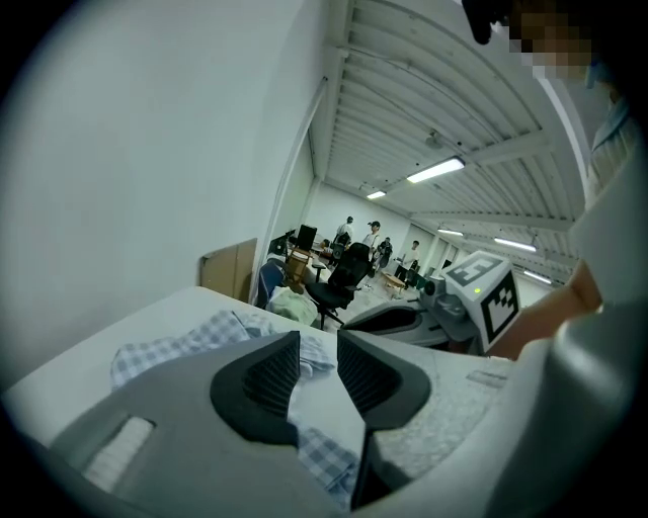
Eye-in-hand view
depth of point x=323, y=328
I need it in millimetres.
1945 millimetres.

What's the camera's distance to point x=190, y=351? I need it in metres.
0.152 metres.

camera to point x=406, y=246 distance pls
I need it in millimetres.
4694 millimetres.

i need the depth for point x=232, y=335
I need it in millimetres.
190 millimetres.

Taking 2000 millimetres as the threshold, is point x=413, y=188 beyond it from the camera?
Yep.

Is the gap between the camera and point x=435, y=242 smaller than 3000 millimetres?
Nope.

